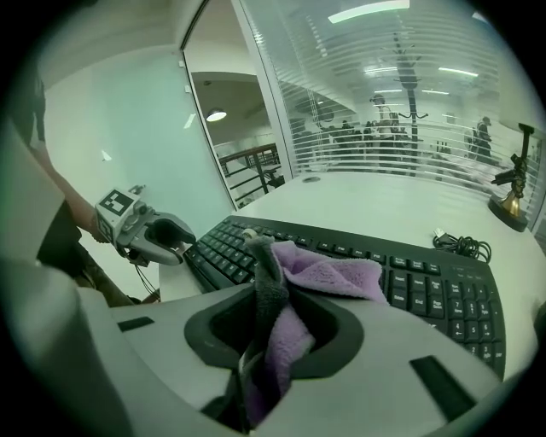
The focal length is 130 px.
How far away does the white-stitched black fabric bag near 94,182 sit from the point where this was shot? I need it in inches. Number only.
Not in this picture
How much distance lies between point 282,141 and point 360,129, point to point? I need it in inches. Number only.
12.7
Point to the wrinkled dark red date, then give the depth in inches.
No wrinkled dark red date in view
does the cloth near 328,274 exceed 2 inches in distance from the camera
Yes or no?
Yes
